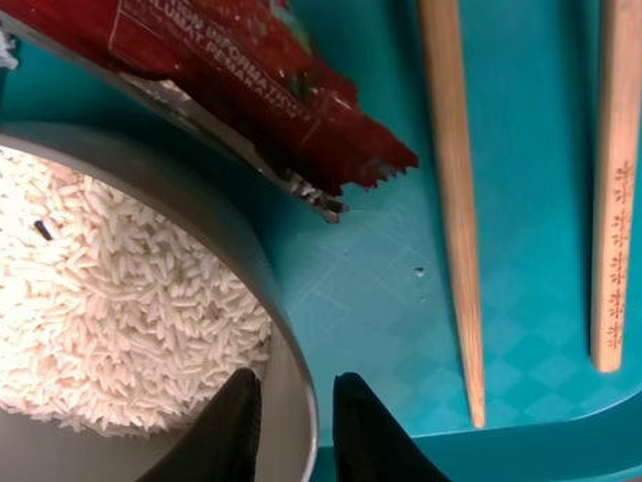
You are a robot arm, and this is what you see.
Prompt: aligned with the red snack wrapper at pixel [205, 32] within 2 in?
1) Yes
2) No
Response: 2

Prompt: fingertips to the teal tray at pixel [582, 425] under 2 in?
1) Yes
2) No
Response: 2

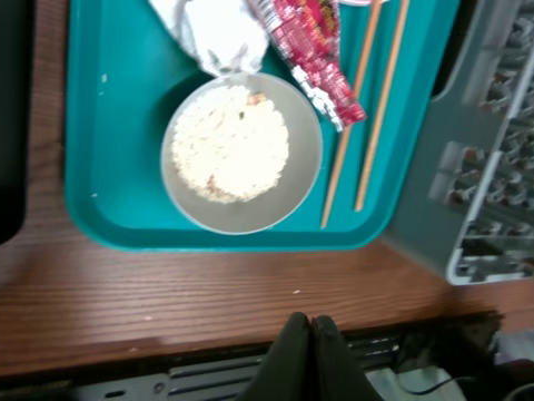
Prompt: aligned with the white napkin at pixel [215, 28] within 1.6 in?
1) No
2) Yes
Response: 1

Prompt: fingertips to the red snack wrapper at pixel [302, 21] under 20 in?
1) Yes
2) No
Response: 1

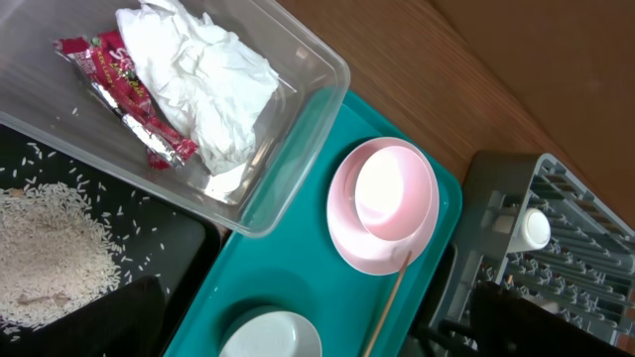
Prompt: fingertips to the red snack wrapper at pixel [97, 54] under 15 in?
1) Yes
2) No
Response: 1

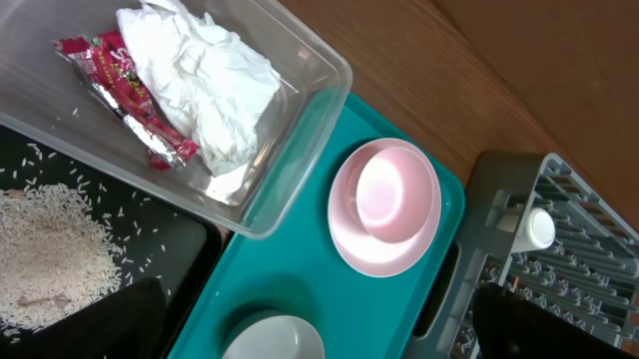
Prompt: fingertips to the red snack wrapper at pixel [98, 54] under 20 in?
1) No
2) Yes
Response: 2

